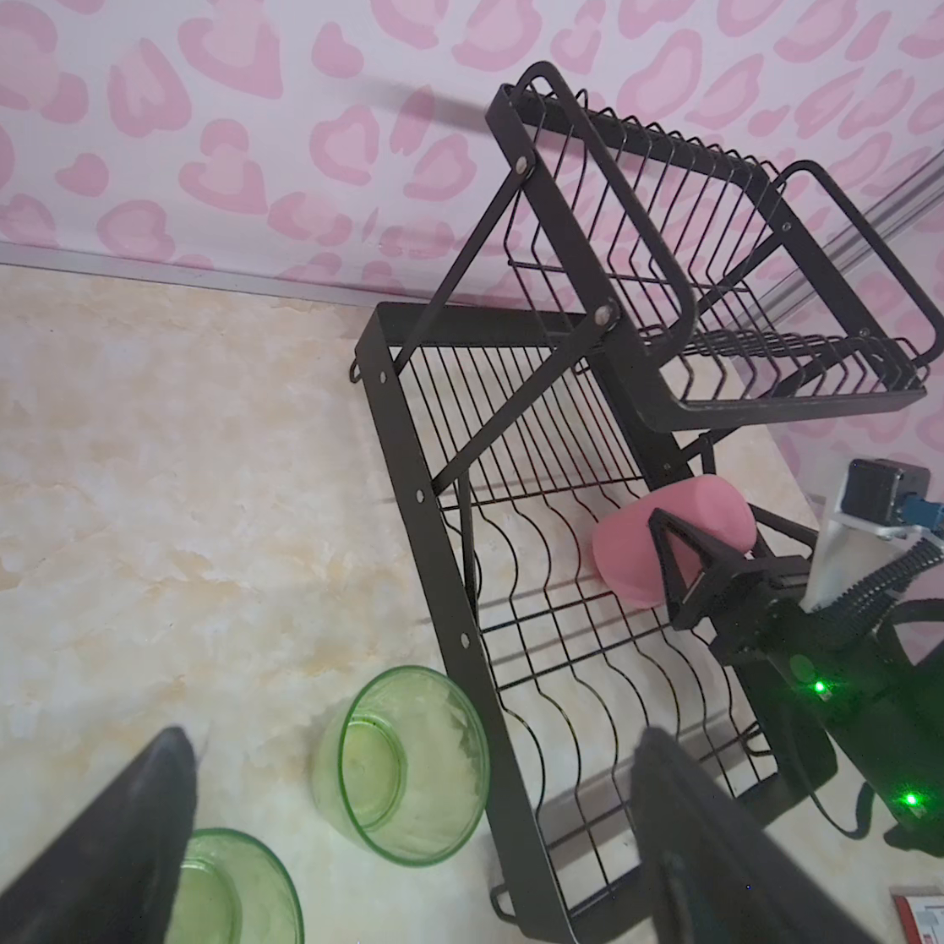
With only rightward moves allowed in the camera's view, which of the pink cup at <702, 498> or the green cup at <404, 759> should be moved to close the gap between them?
the green cup
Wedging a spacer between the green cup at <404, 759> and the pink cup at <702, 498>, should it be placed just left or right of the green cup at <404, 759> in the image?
right
